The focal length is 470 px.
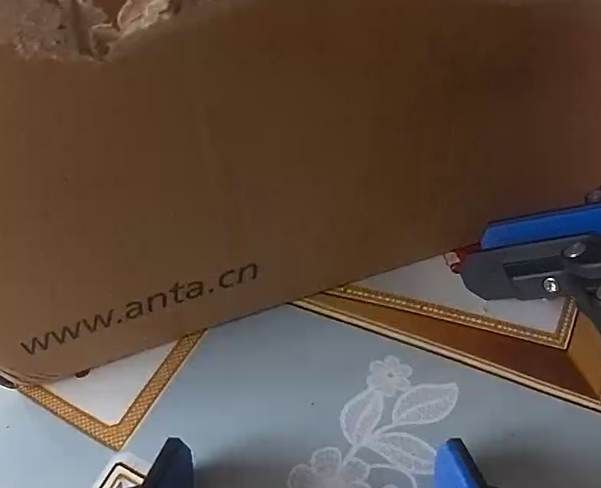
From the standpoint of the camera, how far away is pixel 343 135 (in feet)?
0.403

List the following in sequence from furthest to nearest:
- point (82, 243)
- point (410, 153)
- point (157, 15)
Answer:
point (410, 153), point (82, 243), point (157, 15)

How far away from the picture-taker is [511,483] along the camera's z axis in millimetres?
111

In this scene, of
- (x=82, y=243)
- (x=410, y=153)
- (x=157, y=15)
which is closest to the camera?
(x=157, y=15)

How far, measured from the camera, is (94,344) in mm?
135

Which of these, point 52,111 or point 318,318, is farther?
point 318,318

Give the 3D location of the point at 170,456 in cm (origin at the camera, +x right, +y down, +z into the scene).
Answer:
(-3.1, 4.9, 10.0)

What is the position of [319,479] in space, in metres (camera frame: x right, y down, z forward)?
(0.005, 0.063, 0.115)

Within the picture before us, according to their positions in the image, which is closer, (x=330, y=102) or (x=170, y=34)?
(x=170, y=34)

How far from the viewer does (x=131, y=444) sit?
0.123 m

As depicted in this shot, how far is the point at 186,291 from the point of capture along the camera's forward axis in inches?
5.41

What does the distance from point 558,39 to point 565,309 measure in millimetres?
100

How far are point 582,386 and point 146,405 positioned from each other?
5.68 inches

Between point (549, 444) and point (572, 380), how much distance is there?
28mm

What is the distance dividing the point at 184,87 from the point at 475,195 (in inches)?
4.34

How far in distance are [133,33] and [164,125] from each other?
0.078 feet

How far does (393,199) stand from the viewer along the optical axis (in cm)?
14.7

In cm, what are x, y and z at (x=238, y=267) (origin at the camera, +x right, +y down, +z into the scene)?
(-1.8, 0.7, 14.1)

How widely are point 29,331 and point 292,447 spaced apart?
8.5 centimetres

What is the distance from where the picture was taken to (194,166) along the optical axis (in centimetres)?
11.1

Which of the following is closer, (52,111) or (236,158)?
(52,111)

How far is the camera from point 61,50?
8.0 cm

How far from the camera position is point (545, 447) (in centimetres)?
11.8
